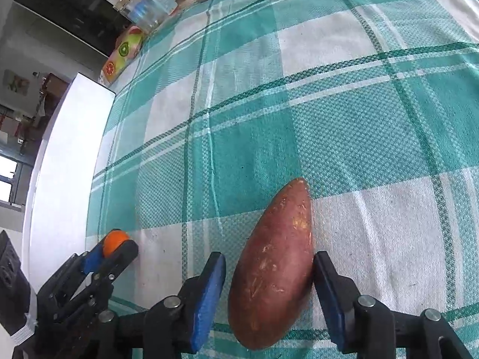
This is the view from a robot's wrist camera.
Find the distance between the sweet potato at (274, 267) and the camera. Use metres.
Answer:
It's roughly 0.099 m from the lens.
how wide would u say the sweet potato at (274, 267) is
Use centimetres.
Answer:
Approximately 3.6 cm.
